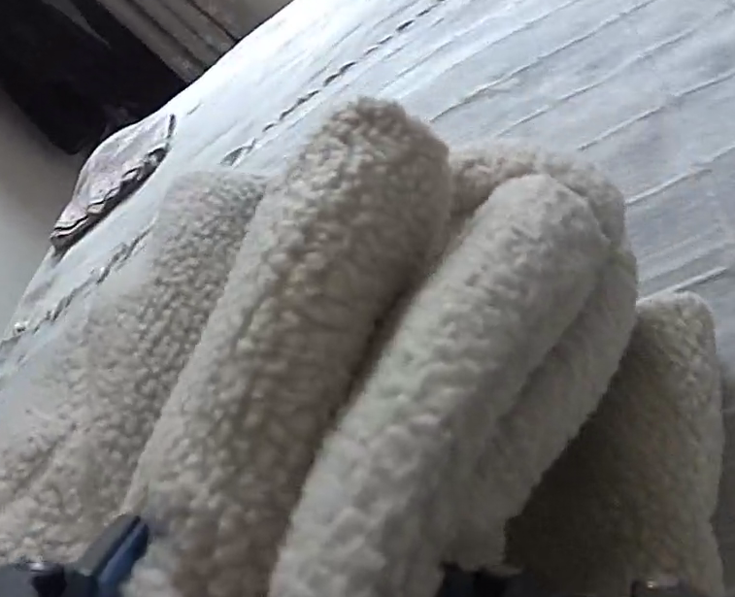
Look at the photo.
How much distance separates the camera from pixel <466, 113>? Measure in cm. approximately 53.4 cm
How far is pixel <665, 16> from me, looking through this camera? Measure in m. approximately 0.433 m
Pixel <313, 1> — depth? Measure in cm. approximately 124.2 cm
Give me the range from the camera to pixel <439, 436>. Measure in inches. approximately 3.9 in
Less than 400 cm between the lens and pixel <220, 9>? yes
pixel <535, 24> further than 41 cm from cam yes
